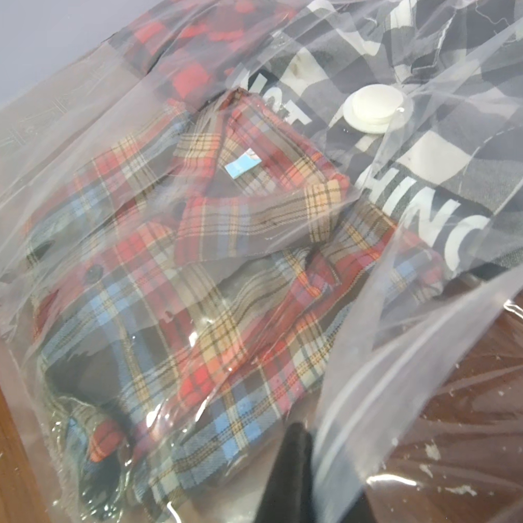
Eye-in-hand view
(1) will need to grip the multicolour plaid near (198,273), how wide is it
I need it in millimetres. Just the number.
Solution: 253
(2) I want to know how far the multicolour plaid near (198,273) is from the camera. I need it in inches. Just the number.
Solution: 9.8
